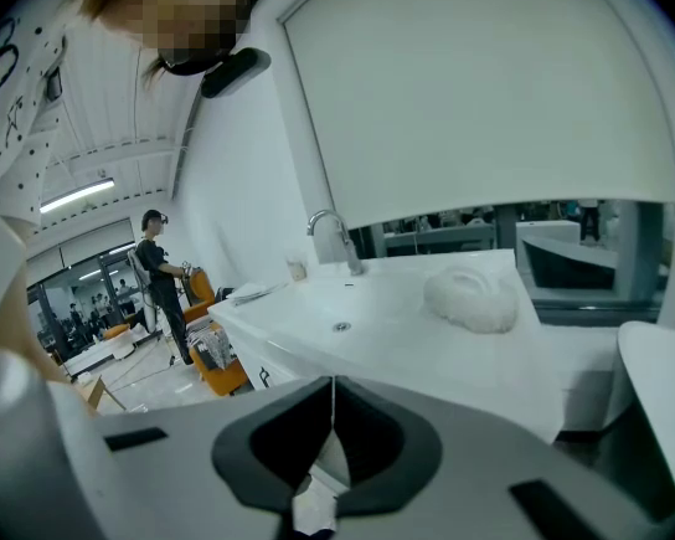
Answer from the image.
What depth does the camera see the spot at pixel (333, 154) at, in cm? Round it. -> 87 cm.
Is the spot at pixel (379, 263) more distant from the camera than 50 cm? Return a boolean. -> True
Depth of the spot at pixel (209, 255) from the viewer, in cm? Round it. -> 219 cm.
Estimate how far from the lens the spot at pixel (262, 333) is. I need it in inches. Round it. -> 15 in.
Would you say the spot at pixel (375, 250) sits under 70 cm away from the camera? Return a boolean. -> False
